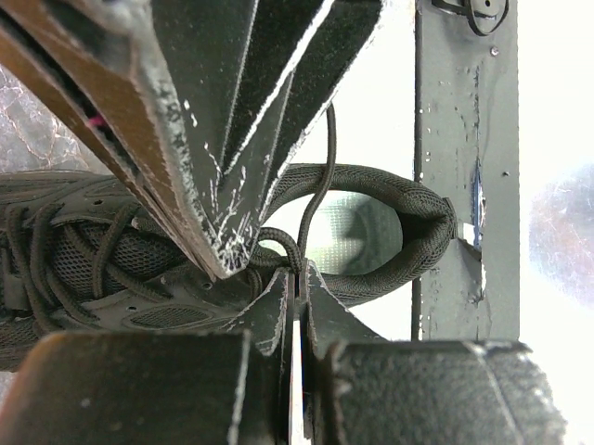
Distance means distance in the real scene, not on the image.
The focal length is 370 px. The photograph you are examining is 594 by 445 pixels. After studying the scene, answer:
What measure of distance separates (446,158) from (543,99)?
0.138 m

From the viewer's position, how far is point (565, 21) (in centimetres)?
36.7

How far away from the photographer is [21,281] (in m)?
0.132

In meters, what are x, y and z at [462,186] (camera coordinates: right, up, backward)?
(0.139, 0.033, -0.316)

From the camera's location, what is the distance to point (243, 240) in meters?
0.097

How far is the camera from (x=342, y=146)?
274mm

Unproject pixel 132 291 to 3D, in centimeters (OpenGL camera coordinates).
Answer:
(-6.3, -2.5, -13.5)

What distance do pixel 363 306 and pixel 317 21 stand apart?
24.2 cm

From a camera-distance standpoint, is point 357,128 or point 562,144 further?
point 562,144

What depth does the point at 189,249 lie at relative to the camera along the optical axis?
0.093 m

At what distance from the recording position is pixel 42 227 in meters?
0.128

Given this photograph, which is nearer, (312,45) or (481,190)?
(312,45)

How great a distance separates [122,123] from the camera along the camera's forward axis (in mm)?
51

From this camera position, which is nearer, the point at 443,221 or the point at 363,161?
the point at 443,221

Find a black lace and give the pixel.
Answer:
(325, 182)

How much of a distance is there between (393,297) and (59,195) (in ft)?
0.770

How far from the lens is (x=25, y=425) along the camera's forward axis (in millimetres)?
29

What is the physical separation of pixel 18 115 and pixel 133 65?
0.712 feet
